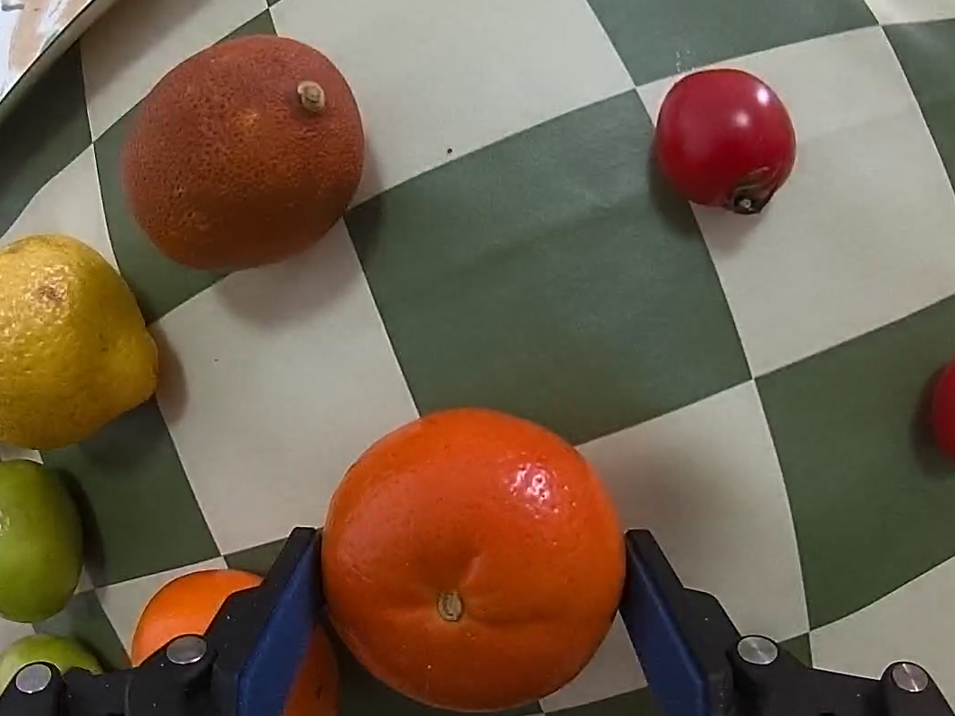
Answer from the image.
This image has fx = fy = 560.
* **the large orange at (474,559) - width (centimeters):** 5.6
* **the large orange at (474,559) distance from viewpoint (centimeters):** 8.9
